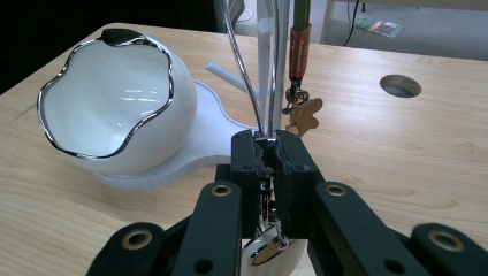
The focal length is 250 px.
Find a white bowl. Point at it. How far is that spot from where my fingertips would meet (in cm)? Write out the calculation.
Where the fingertips would meet: at (263, 156), depth ≈ 11.2 cm
White bowl: at (117, 100), depth ≈ 26.8 cm
Forward = object depth - fingertip depth = 26.8 - 11.2 = 15.6 cm
Right of the fingertips ≈ -14.4 cm
Down from the fingertips ≈ -4.9 cm
Total distance = √(forward² + right² + down²) = √(15.6² + (-14.4)² + (-4.9)²) = 21.8 cm
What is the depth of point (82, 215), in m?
0.23
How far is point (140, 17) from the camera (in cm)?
129.8
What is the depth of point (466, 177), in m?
0.23
